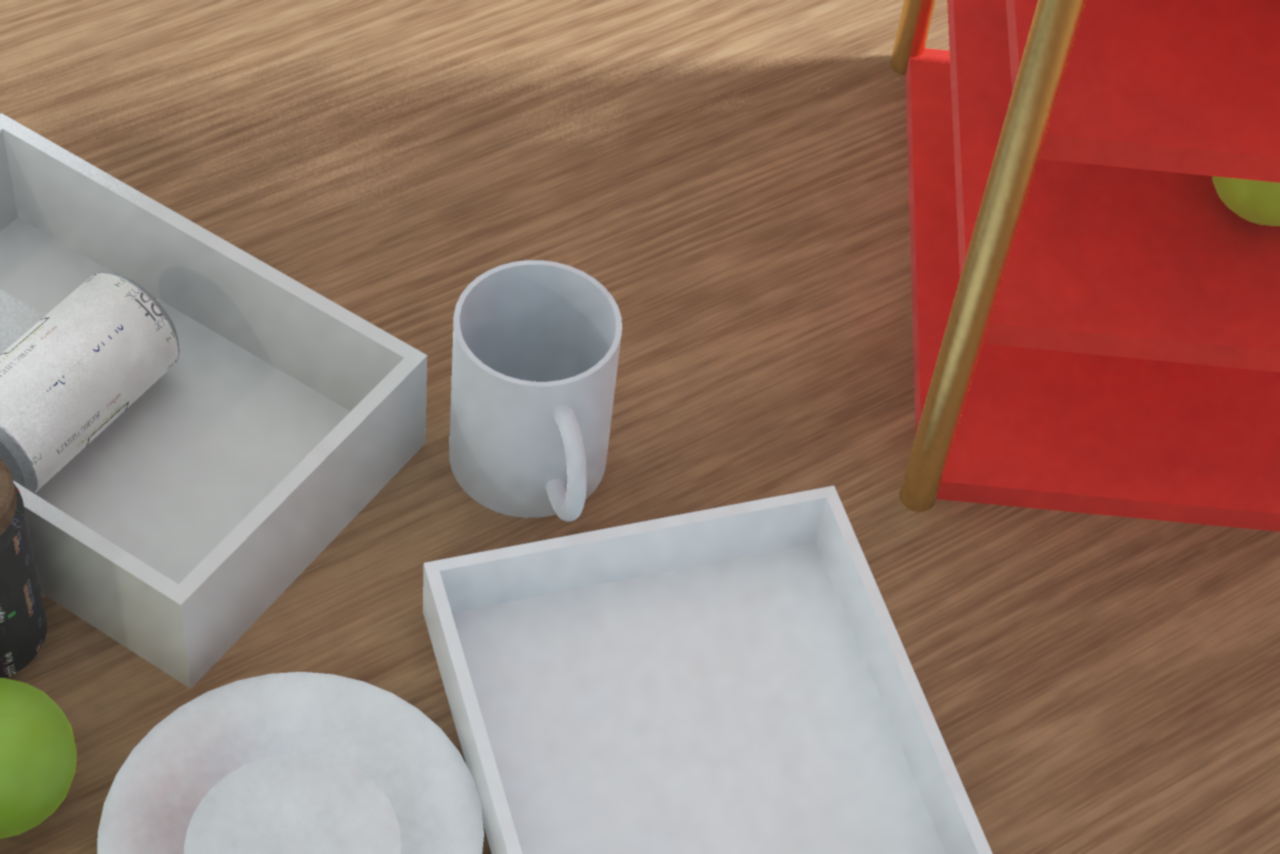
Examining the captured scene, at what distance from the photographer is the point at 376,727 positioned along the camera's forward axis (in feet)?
3.813

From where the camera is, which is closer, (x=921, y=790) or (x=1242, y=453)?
(x=921, y=790)

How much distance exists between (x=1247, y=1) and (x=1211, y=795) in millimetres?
403

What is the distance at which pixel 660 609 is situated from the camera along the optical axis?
4.045ft

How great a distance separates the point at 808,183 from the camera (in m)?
1.450

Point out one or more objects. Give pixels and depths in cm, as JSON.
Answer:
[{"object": "can", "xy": [79, 373], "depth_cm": 122.4}]

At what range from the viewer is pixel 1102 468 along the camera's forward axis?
130.3cm

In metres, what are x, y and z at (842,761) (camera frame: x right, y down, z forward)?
(0.103, 0.170, 1.183)

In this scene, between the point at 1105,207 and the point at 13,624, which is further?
the point at 1105,207

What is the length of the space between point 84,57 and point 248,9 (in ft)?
0.366

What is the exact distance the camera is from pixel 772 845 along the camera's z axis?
114.9cm

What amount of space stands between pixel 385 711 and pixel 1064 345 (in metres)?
0.393

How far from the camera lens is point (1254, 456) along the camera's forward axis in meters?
1.318

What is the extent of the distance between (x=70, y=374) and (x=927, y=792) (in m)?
0.494

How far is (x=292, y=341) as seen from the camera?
1.287 meters

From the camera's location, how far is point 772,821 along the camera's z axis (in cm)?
115.8

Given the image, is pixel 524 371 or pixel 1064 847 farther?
pixel 524 371

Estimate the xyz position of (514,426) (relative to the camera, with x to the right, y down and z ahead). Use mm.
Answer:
(-65, 0, 1208)
